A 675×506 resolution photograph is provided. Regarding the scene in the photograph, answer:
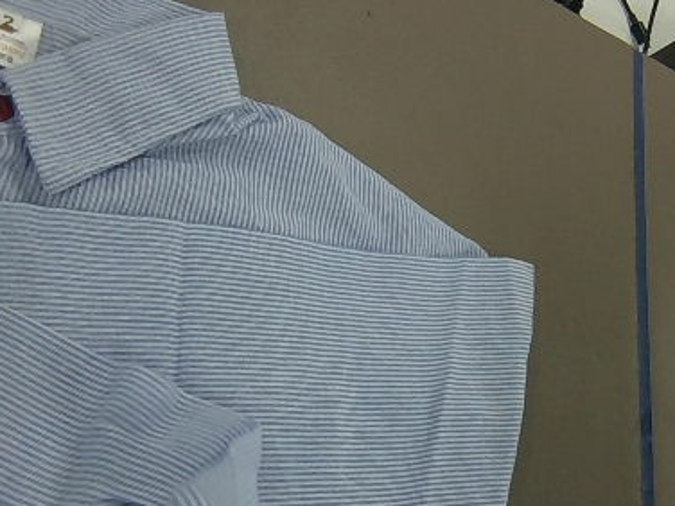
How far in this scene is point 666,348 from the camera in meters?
0.507

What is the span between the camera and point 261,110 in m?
0.402

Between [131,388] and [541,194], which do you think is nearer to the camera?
[131,388]

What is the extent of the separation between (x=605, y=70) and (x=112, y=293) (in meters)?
0.375

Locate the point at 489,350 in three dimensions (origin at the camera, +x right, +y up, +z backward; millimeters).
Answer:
(77, -50, -418)

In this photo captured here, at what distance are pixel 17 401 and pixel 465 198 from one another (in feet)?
0.825

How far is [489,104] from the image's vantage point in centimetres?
48.8

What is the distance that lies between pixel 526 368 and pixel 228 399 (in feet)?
0.532

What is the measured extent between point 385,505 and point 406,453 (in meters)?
0.026

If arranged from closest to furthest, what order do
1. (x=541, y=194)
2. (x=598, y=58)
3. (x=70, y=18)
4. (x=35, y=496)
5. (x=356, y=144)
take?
1. (x=35, y=496)
2. (x=70, y=18)
3. (x=356, y=144)
4. (x=541, y=194)
5. (x=598, y=58)

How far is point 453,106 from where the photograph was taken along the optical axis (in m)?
0.472

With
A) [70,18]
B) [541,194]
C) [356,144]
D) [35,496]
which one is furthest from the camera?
[541,194]

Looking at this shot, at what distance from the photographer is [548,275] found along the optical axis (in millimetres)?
472

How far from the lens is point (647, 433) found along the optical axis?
1.561ft

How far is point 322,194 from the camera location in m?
0.404

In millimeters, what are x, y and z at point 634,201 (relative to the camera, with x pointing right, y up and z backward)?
(194, 34, -534)

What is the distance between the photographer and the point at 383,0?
18.41 inches

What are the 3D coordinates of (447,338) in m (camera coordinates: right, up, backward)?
(0.055, -0.042, -0.411)

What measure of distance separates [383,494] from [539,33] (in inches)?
12.45

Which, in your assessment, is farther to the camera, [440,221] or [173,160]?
[440,221]

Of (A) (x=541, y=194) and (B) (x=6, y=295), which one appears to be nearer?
(B) (x=6, y=295)

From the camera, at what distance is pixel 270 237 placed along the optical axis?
0.380m

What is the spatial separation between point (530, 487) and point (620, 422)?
0.273 ft
